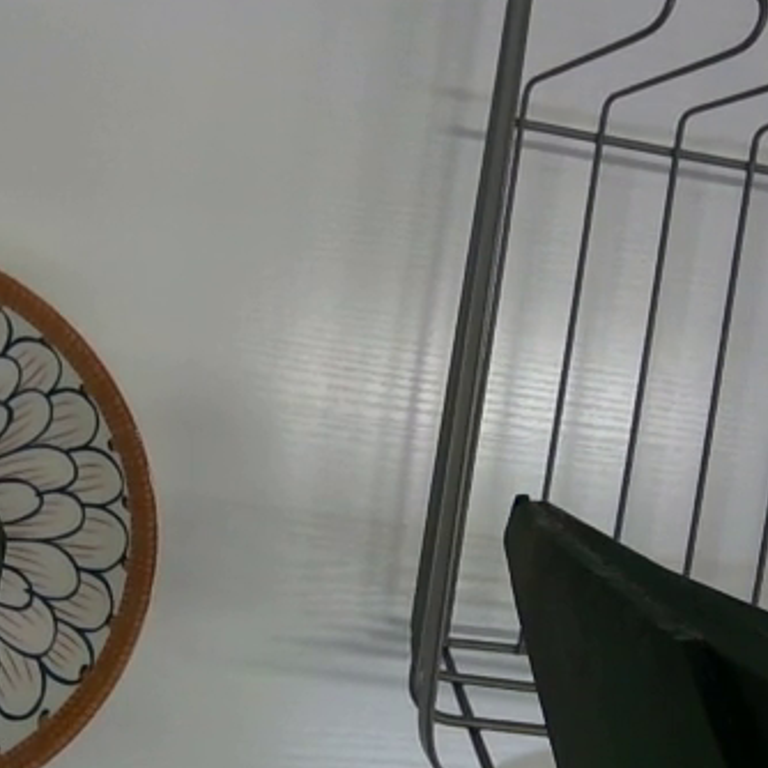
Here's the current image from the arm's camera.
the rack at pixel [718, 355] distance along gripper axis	6.4 inches.
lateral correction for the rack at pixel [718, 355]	Right.
